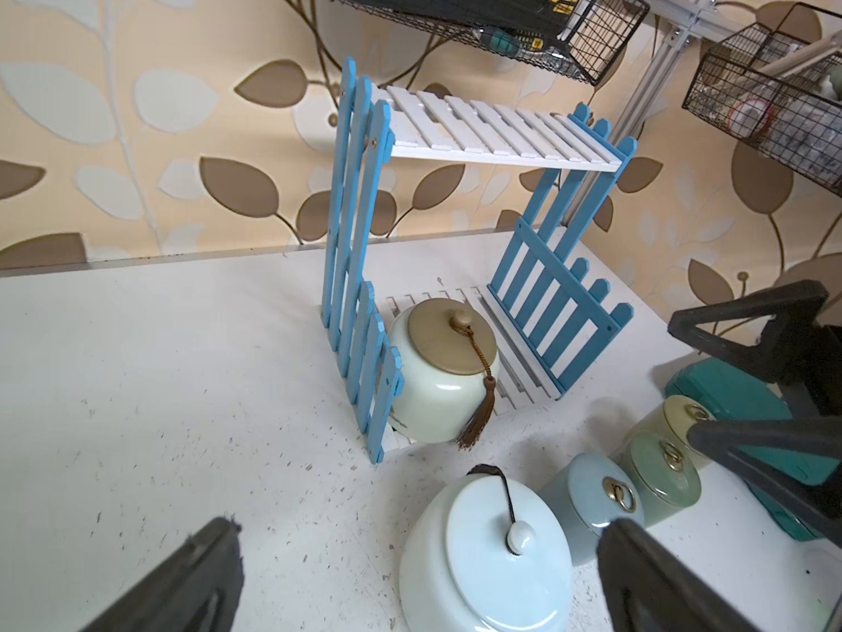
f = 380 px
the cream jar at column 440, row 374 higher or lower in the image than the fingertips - Higher
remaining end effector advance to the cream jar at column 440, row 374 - 23.7 cm
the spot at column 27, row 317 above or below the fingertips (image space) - Above
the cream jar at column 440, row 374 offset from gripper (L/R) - Right 1.6 cm
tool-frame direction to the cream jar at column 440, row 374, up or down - Down
